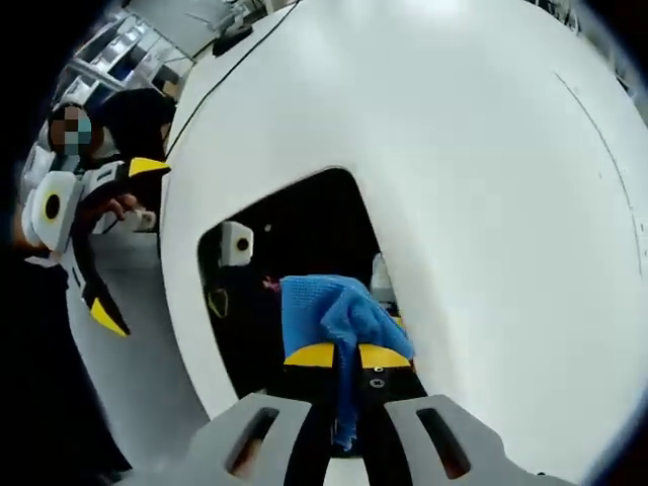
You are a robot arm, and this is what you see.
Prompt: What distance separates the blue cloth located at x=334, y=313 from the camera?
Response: 4.4 inches from the camera.

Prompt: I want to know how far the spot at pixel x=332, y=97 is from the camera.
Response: About 6.5 inches from the camera.

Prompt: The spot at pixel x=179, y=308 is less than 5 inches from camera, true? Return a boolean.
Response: False

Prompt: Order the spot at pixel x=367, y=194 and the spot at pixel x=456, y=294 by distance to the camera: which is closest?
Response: The spot at pixel x=456, y=294 is closer.

